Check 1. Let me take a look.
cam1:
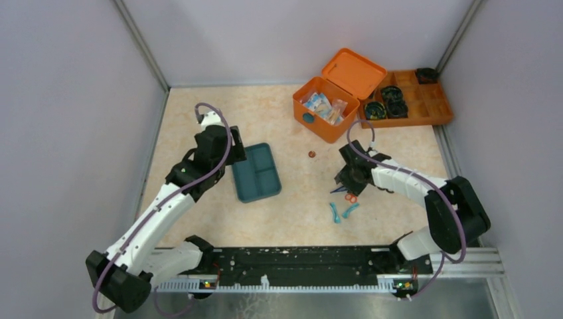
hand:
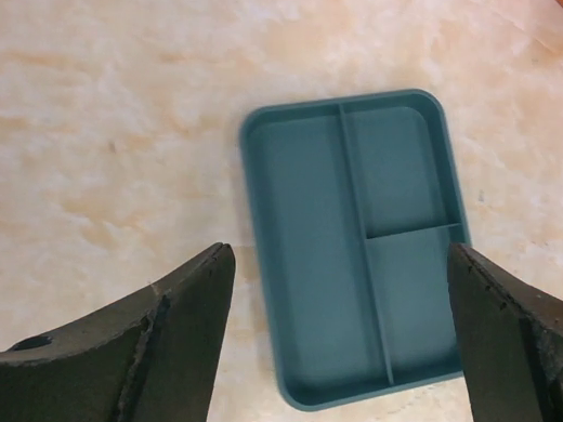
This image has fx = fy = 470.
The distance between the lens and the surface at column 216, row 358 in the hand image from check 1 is 133 millimeters.
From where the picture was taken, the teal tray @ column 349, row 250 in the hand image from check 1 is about 358 millimeters away.
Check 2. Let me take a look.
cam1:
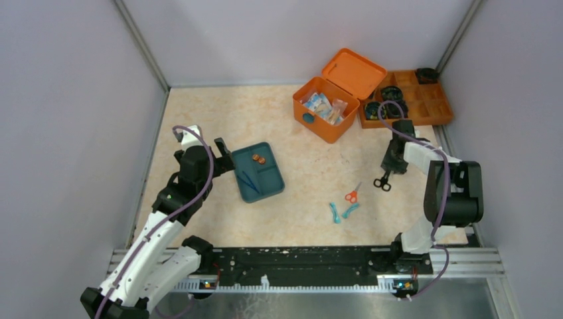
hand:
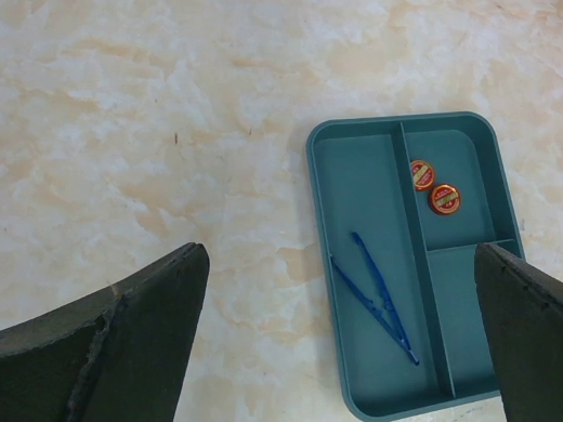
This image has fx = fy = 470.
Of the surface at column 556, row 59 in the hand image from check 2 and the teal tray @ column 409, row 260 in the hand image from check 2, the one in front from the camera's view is the teal tray @ column 409, row 260 in the hand image from check 2.
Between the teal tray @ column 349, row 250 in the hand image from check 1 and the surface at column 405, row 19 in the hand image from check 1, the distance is 201 millimeters.
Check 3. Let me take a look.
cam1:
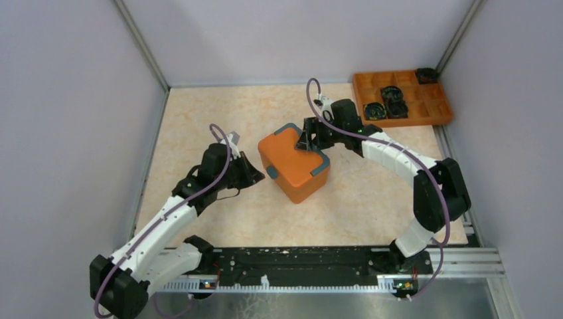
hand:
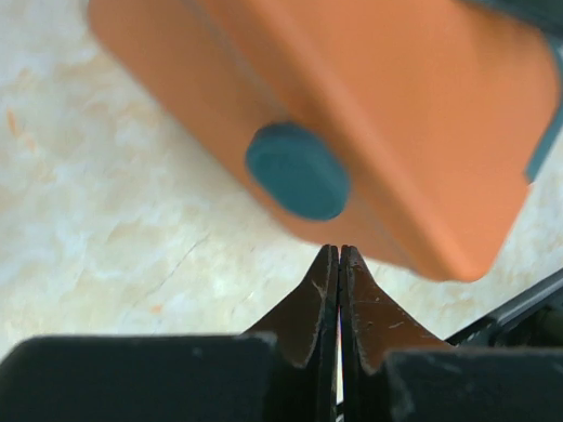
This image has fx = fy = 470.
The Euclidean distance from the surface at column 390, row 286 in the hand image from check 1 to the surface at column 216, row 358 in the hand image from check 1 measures 246 millimeters.
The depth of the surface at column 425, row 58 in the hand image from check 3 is 184 millimeters.
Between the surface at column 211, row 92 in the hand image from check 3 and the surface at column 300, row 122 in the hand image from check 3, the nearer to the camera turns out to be the surface at column 300, row 122 in the hand image from check 3.
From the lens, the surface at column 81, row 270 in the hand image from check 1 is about 352 millimeters away.
